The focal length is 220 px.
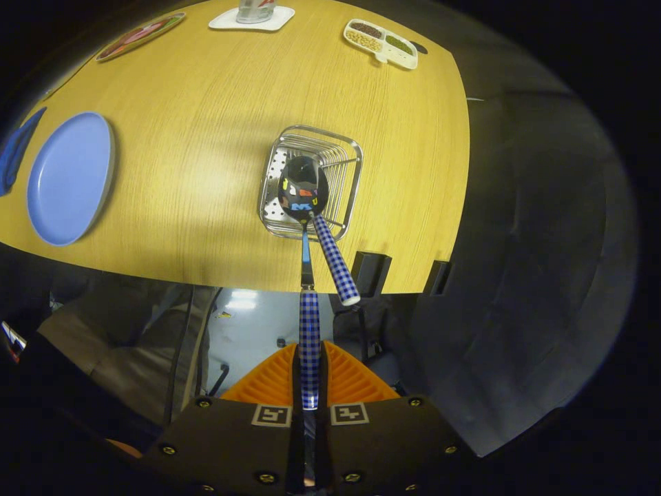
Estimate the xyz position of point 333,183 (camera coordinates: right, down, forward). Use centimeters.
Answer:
(0.4, -8.5, 24.7)

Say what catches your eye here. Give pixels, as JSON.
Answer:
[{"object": "patterned dish", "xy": [140, 36]}, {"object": "wire cutlery holder", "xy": [348, 169]}, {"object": "blue plate", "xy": [69, 178]}, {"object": "divided snack tray", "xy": [383, 43]}, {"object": "spoon", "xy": [304, 200]}, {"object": "fork", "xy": [337, 260]}]

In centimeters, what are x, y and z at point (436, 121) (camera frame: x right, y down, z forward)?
(19.9, -26.3, 30.3)

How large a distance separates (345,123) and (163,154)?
9.49 inches

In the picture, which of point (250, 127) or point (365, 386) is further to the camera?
point (250, 127)

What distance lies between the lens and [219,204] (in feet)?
0.765

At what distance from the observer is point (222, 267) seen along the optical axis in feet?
0.829

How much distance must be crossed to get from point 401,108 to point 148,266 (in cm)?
46.0

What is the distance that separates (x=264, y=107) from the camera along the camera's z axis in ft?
0.698

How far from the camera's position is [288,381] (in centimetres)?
8.8

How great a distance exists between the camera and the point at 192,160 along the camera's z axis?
20.4 centimetres

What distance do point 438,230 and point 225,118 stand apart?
1.255 feet

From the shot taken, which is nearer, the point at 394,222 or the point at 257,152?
the point at 257,152

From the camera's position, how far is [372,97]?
25.4 centimetres

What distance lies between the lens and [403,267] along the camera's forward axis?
1.139ft

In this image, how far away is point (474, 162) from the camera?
14.74 inches

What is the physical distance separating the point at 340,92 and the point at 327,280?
12.23 inches

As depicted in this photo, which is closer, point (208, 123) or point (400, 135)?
point (208, 123)
